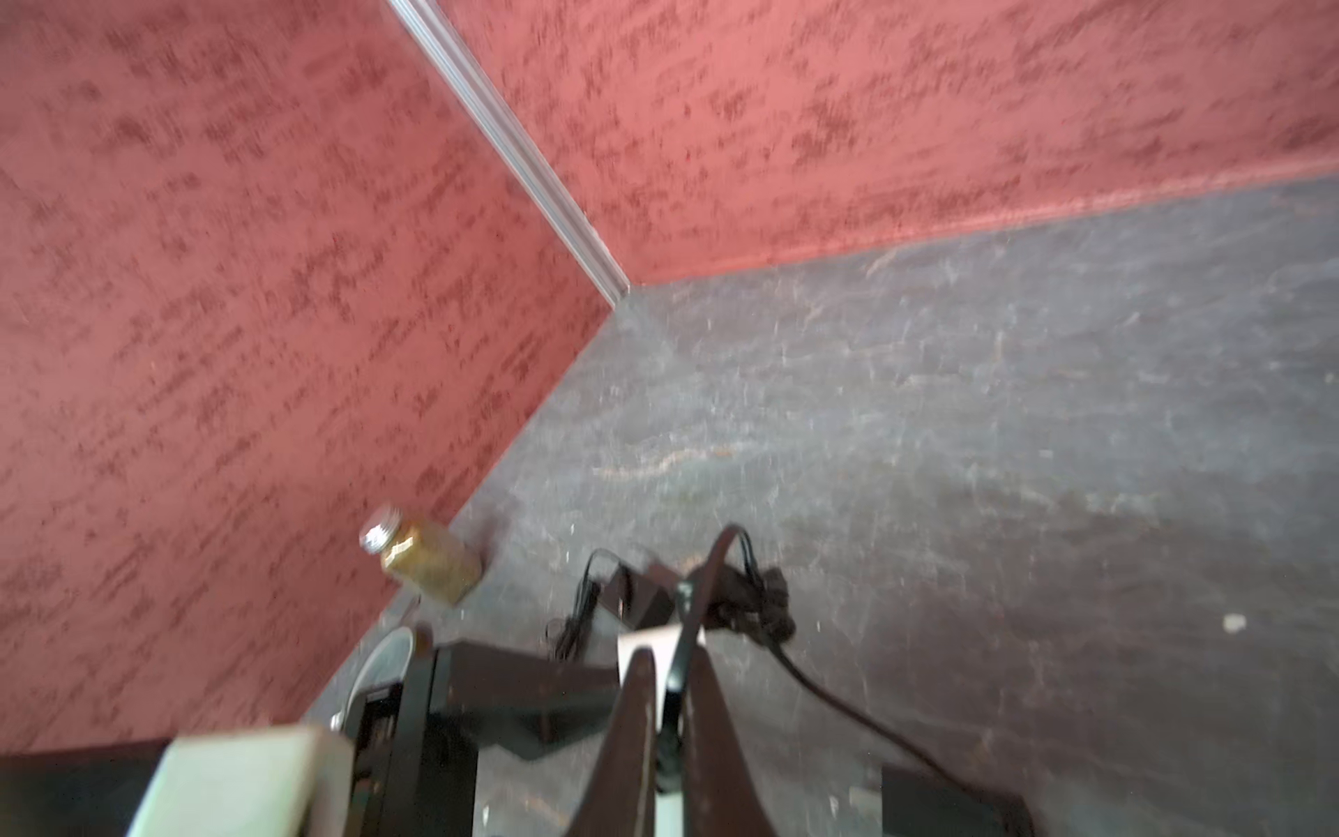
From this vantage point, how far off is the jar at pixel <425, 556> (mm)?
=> 464 mm.
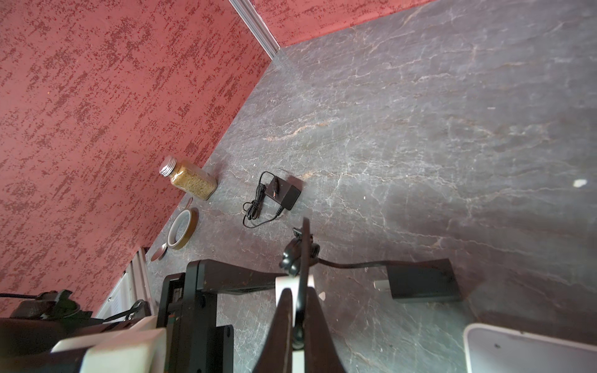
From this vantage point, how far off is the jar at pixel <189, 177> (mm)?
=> 461 mm.
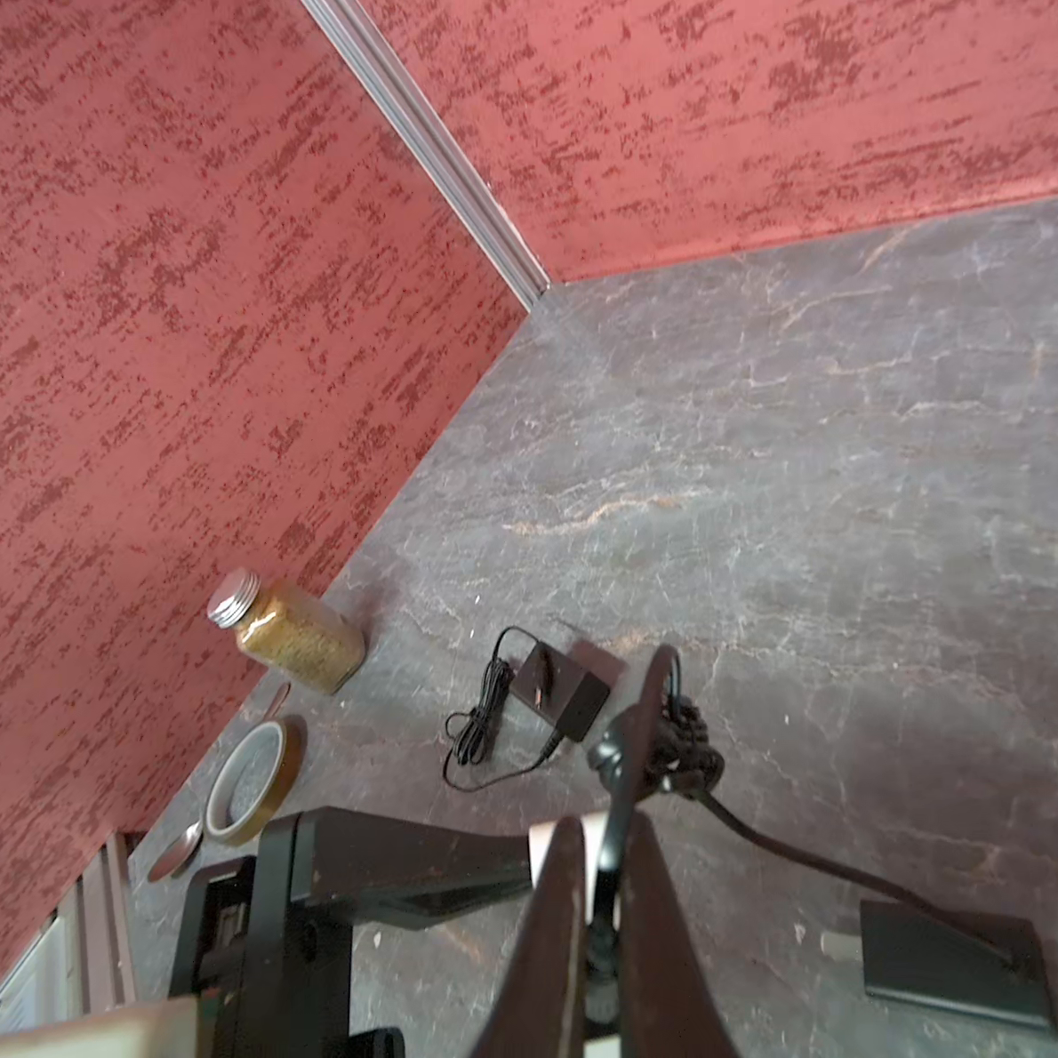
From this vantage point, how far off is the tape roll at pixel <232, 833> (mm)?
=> 453 mm.
